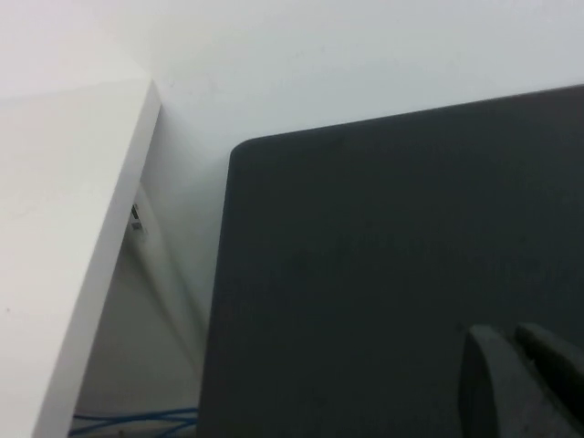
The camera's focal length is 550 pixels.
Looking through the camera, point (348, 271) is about 0.499 meters away.
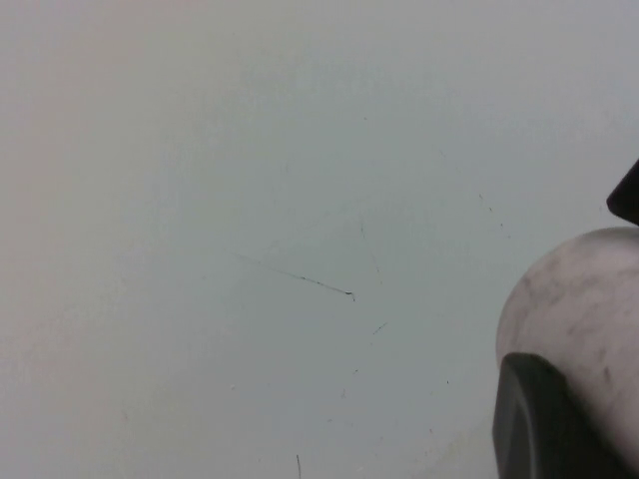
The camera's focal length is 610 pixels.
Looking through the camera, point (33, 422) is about 0.424 meters away.
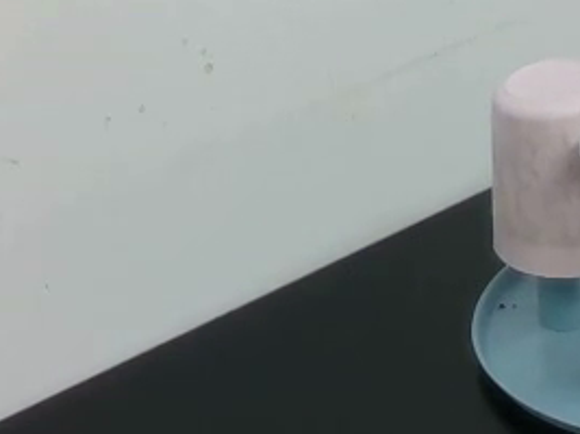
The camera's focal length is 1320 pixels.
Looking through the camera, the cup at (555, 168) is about 0.627 meters away.
